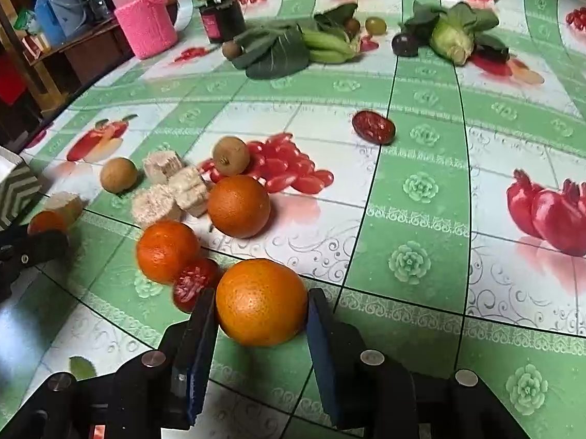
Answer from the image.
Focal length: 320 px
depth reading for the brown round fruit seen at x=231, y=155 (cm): 19
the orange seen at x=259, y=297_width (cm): 3
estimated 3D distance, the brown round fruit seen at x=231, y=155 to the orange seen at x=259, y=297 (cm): 11
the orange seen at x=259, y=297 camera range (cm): 11
